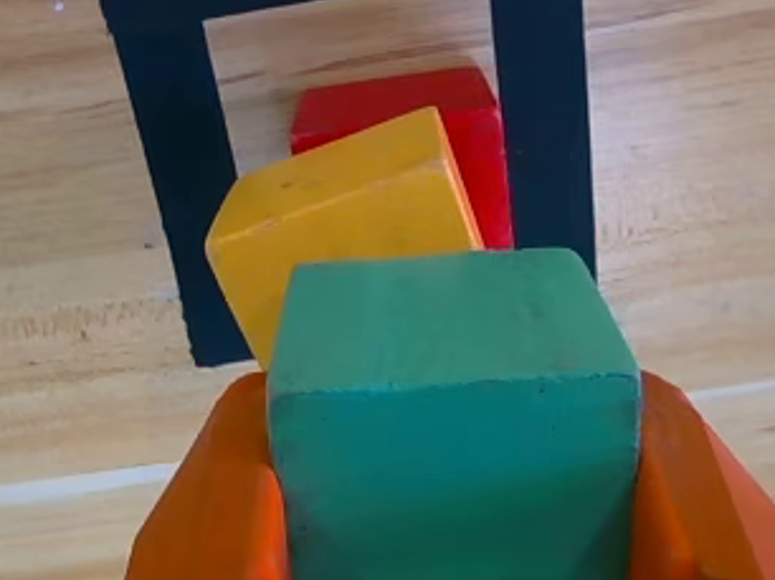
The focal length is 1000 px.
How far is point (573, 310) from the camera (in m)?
0.125
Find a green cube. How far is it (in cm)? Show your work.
Position in the image: (452, 431)
Edges: (275, 464), (640, 450)
Size in the image = sqrt((640 - 275)^2 + (464 - 450)^2) = 365 px
Physical size: about 4.3 cm
Distance from the camera = focal length * physical size / size in the image = 1000 * 4.3 / 365 = 11.8 cm
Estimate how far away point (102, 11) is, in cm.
21.5
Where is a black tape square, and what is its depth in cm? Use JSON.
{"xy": [155, 115], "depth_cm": 22.5}
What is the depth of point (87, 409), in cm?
25.9
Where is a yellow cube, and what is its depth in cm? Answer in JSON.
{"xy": [340, 219], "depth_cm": 15.3}
